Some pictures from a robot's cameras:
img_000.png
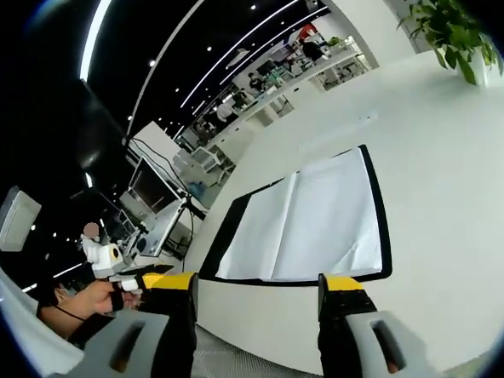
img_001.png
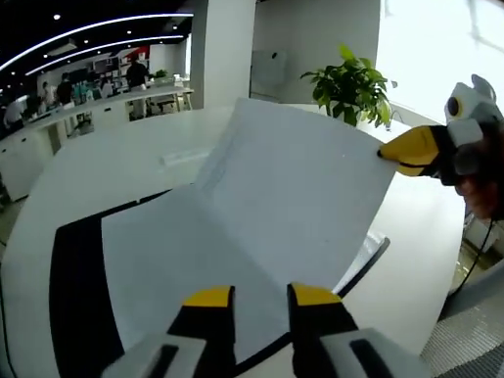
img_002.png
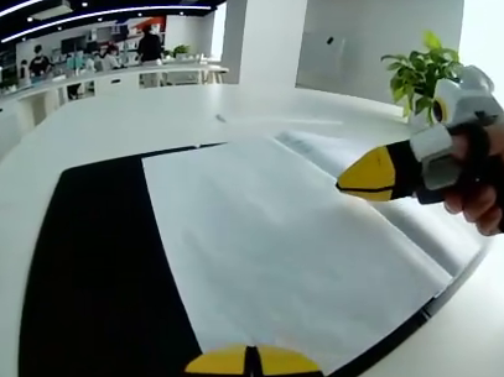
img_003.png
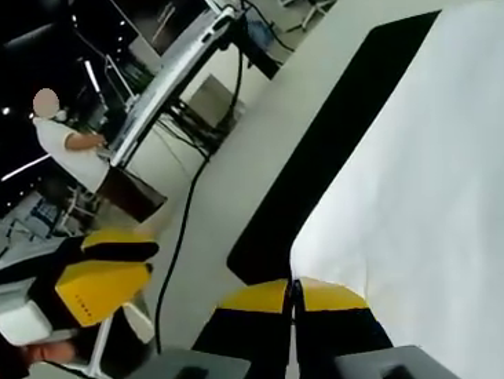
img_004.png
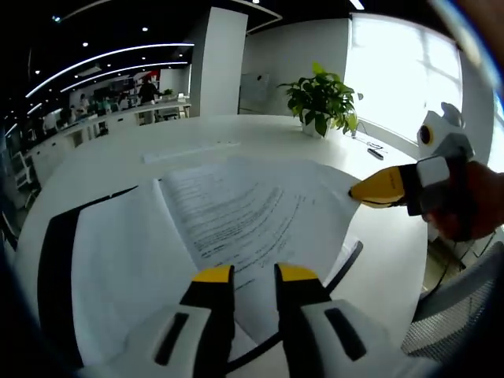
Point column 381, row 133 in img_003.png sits 0.197 m from the camera.
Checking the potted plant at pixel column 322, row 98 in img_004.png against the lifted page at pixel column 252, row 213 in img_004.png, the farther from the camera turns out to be the potted plant.
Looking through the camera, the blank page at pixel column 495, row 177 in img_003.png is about 0.110 m away.
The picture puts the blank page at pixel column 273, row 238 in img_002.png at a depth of 0.187 m.
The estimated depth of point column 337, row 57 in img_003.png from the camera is 0.329 m.
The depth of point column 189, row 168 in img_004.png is 0.316 m.
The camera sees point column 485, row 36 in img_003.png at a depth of 0.153 m.
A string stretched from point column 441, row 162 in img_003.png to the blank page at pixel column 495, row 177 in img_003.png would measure 0.038 m.
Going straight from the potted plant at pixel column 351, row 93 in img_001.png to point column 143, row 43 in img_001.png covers 6.581 m.
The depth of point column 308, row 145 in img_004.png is 0.580 m.
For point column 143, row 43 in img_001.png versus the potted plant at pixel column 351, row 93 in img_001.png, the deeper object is point column 143, row 43 in img_001.png.
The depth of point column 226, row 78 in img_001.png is 2.635 m.
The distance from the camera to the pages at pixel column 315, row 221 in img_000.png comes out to 0.313 m.
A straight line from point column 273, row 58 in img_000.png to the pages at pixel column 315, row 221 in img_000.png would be 5.287 m long.
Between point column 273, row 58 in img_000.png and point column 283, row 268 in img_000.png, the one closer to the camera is point column 283, row 268 in img_000.png.
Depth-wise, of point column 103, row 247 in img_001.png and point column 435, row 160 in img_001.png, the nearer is point column 435, row 160 in img_001.png.
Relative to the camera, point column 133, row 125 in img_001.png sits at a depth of 0.800 m.
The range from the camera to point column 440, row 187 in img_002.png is 0.153 m.
